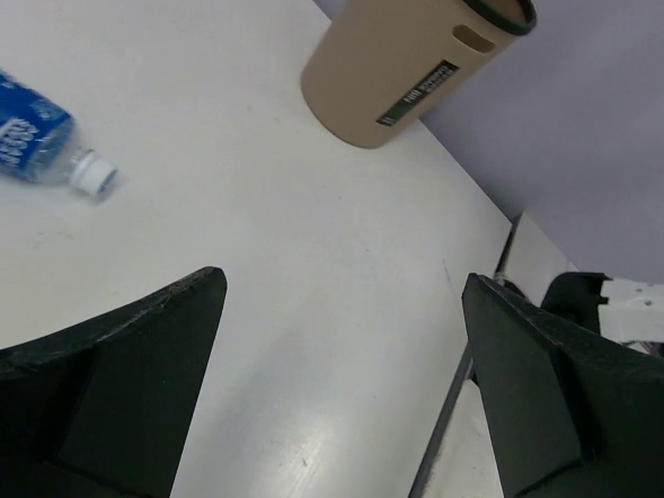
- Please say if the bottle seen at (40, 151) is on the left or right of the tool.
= left
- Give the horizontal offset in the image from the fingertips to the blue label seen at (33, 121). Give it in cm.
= 22.9 to the left
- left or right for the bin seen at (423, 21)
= right
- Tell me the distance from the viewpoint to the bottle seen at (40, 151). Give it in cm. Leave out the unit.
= 31.8
